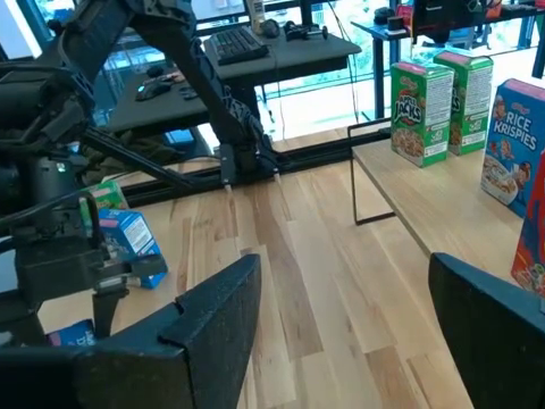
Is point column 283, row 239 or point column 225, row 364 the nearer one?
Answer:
point column 225, row 364
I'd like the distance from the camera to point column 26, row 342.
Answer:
34.7 centimetres
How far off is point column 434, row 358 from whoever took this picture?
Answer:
40.5 centimetres
